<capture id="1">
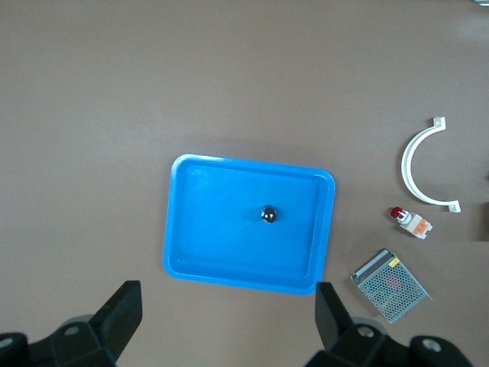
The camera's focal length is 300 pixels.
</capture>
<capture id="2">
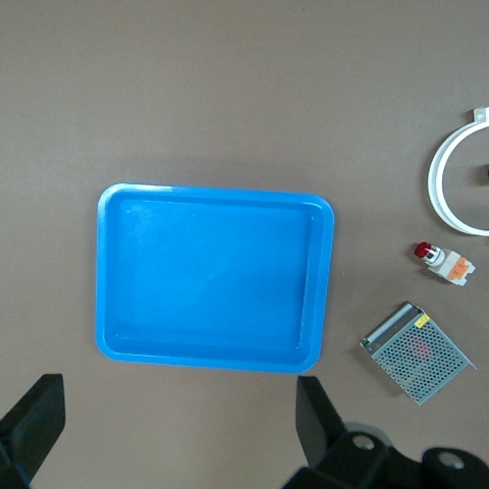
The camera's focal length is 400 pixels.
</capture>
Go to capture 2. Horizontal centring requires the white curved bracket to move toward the left.
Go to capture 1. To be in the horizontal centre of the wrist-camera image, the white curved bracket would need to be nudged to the left.
